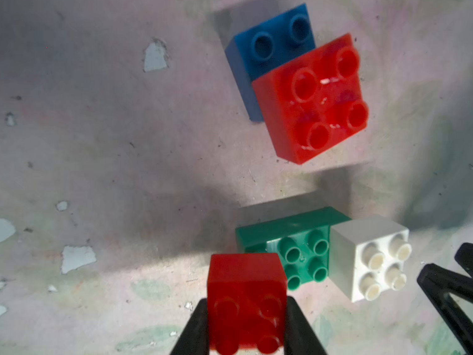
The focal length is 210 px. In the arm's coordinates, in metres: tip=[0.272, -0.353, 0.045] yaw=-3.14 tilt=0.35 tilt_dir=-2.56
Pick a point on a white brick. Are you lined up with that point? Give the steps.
White brick: at (371, 259)
Spot straight below the gripper: (246, 299)
Offset right in the image ≈ 0.053 m
Offset up in the image ≈ 0.017 m
Image right, in the arm's axes = (cos(yaw), sin(yaw)) = (cos(-3.14), sin(-3.14)) = (-1.000, -0.002)
Image up, in the arm's axes = (-sin(yaw), cos(yaw)) = (0.002, -1.000)
Move = offset right * image right + offset up * image up = 0.053 * (-1.000, -0.002) + 0.017 * (0.002, -1.000) = (-0.053, -0.017) m
New position = tip + move = (0.272, -0.353) + (-0.053, -0.017) = (0.219, -0.370) m
Distance to move = sqrt((-0.053)^2 + (-0.017)^2) = 0.056 m
Lined up (within 0.02 m)? 0.056 >= 0.02, so no
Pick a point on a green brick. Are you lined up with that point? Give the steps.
Green brick: at (300, 249)
Spot straight below the gripper: (246, 299)
Offset right in the image ≈ 0.031 m
Offset up in the image ≈ 0.013 m
Image right, in the arm's axes = (cos(yaw), sin(yaw)) = (cos(-3.14), sin(-3.14)) = (-1.000, -0.002)
Image up, in the arm's axes = (-sin(yaw), cos(yaw)) = (0.002, -1.000)
Move = offset right * image right + offset up * image up = 0.031 * (-1.000, -0.002) + 0.013 * (0.002, -1.000) = (-0.031, -0.013) m
New position = tip + move = (0.272, -0.353) + (-0.031, -0.013) = (0.241, -0.366) m
Distance to move = sqrt((-0.031)^2 + (-0.013)^2) = 0.034 m
Lined up (within 0.02 m)? 0.034 >= 0.02, so no
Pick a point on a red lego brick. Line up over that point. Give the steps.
Red lego brick: at (247, 292)
Spot straight below the gripper: (246, 299)
Offset right in the image ≈ -0.004 m
Offset up in the image ≈ 0.016 m
Image right, in the arm's axes = (cos(yaw), sin(yaw)) = (cos(-3.14), sin(-3.14)) = (-1.000, -0.002)
Image up, in the arm's axes = (-sin(yaw), cos(yaw)) = (0.002, -1.000)
Move = offset right * image right + offset up * image up = -0.004 * (-1.000, -0.002) + 0.016 * (0.002, -1.000) = (0.004, -0.016) m
New position = tip + move = (0.272, -0.353) + (0.004, -0.016) = (0.276, -0.369) m
Distance to move = sqrt(0.004^2 + (-0.016)^2) = 0.016 m
Lined up to begin with (within 0.02 m)? 0.016 < 0.02, so yes
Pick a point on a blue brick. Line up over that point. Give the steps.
Blue brick: at (264, 45)
Spot straight below the gripper: (246, 299)
Offset right in the image ≈ 0.009 m
Offset up in the image ≈ 0.098 m
Image right, in the arm's axes = (cos(yaw), sin(yaw)) = (cos(-3.14), sin(-3.14)) = (-1.000, -0.002)
Image up, in the arm's axes = (-sin(yaw), cos(yaw)) = (0.002, -1.000)
Move = offset right * image right + offset up * image up = 0.009 * (-1.000, -0.002) + 0.098 * (0.002, -1.000) = (-0.009, -0.098) m
New position = tip + move = (0.272, -0.353) + (-0.009, -0.098) = (0.263, -0.451) m
Distance to move = sqrt((-0.009)^2 + (-0.098)^2) = 0.098 m
Lined up to begin with (within 0.02 m)? 0.098 >= 0.02, so no
